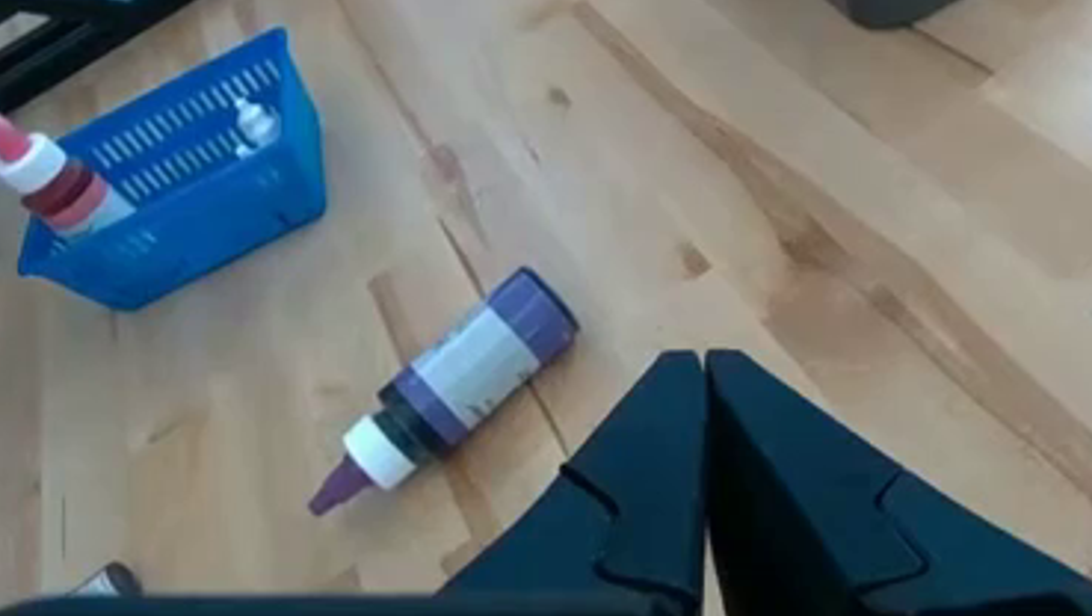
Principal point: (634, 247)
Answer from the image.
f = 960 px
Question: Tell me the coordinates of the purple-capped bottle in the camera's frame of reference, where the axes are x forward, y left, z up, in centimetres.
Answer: [36.1, 4.7, -3.5]

